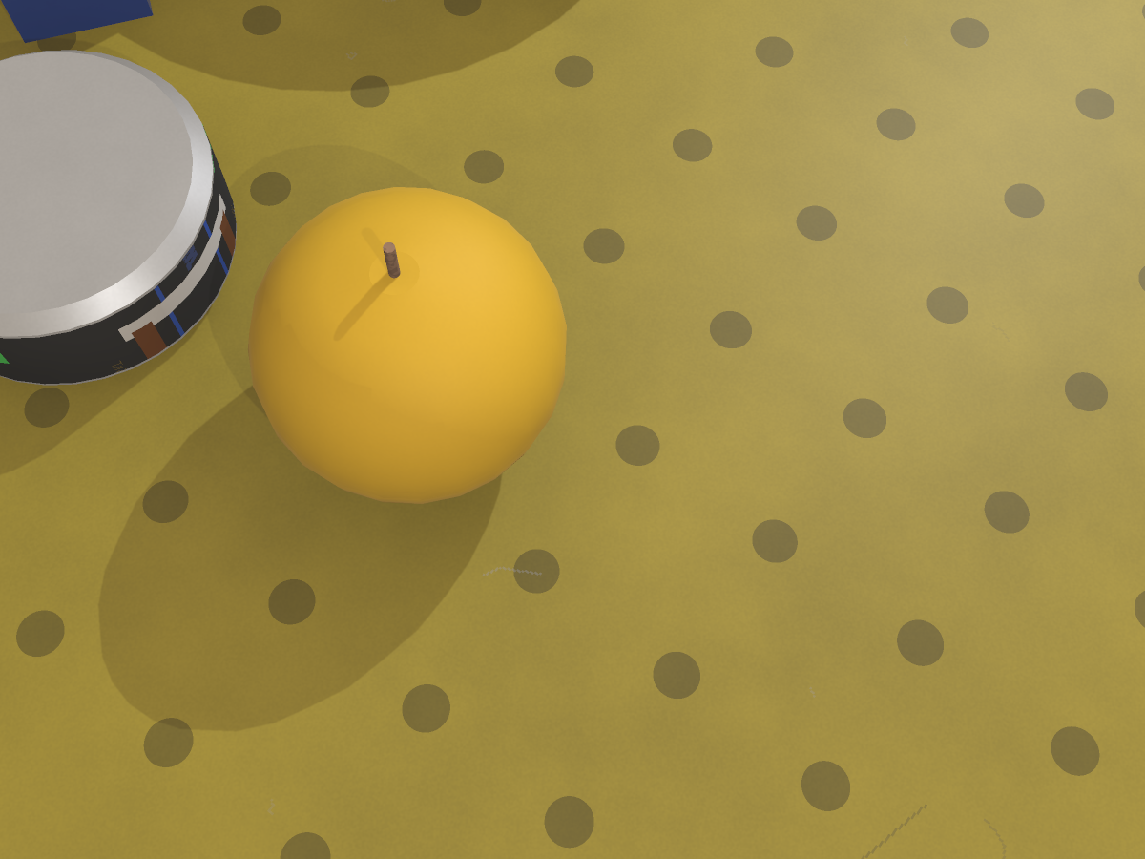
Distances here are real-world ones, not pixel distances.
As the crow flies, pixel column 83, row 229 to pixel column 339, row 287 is 8 cm.
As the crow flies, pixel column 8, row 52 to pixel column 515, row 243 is 19 cm.
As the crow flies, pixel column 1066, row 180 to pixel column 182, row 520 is 26 cm.
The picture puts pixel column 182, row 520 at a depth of 32 cm.
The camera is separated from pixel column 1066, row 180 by 36 cm.
